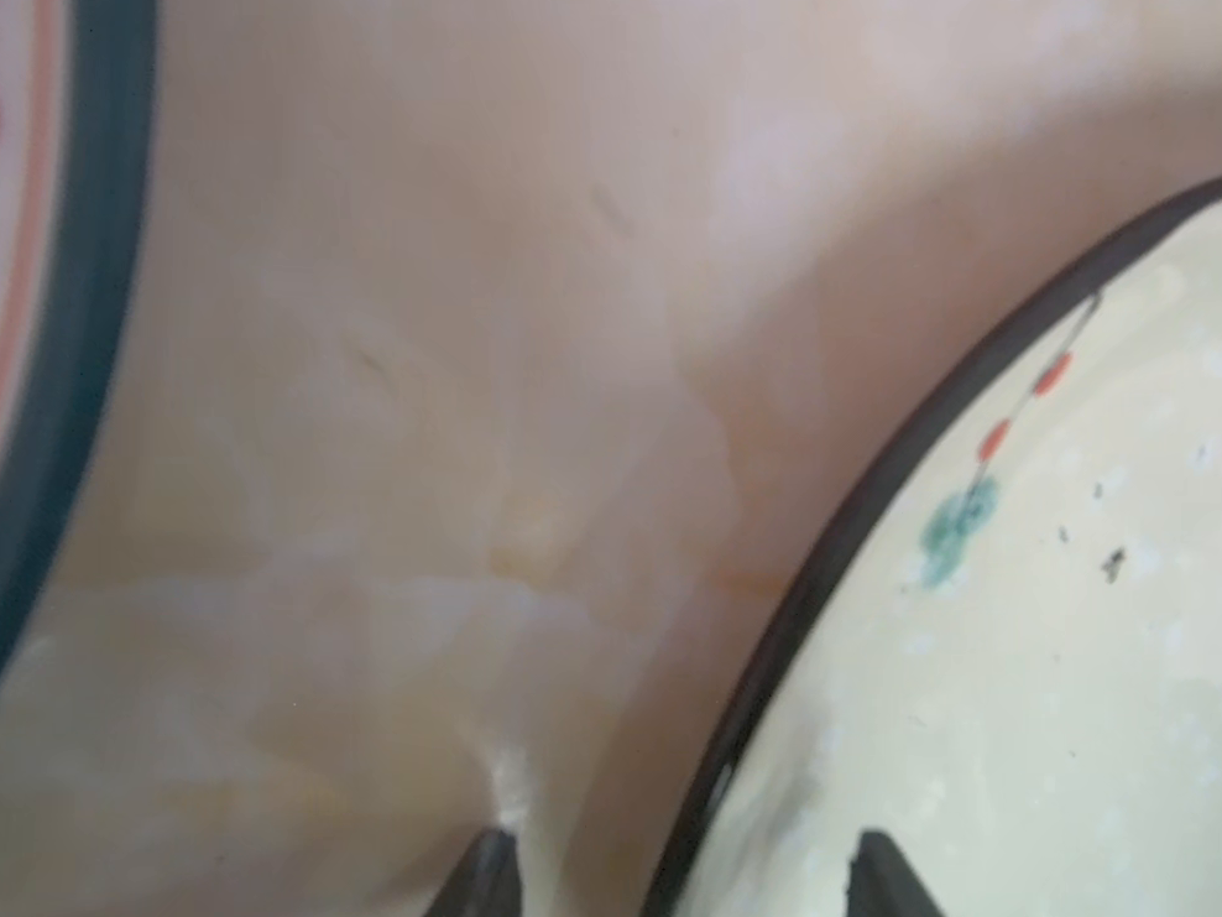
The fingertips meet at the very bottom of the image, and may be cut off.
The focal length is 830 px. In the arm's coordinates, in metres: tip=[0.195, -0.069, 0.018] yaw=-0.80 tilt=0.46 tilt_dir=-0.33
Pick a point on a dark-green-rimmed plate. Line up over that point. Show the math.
Dark-green-rimmed plate: pixel (87, 181)
Going straight down, the gripper lands at: (624, 803)
Gap right in the image ≈ -0.043 m
Gap up in the image ≈ 0.074 m
Image right, in the arm's axes = (cos(yaw), sin(yaw)) = (cos(-0.80), sin(-0.80)) = (0.697, -0.717)
Image up, in the arm's axes = (-sin(yaw), cos(yaw)) = (0.717, 0.697)
Move = gap right · image right + gap up · image up = -0.043 · (0.697, -0.717) + 0.074 · (0.717, 0.697) = (0.023, 0.082) m
New position = tip + move = (0.195, -0.069) + (0.023, 0.082) = (0.218, 0.013) m
Distance to move = √(0.023² + 0.082²) = 0.085 m
Lined up to begin with (within 0.02 m)? 0.085 ≥ 0.02, so no
